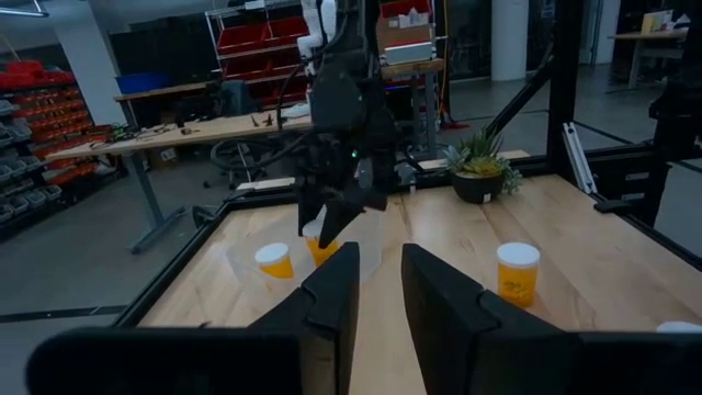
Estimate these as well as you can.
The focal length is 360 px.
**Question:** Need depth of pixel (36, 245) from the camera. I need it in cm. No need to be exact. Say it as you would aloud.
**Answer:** two hundred eighty-nine centimetres

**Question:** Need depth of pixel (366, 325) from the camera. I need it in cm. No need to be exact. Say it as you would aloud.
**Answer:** forty-three centimetres

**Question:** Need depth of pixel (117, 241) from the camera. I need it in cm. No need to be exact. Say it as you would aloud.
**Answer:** two hundred seventy-one centimetres

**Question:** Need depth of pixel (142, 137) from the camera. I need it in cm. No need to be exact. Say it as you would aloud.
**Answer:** two hundred forty-one centimetres

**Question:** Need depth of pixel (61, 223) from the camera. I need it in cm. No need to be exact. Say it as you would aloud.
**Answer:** three hundred twenty-six centimetres

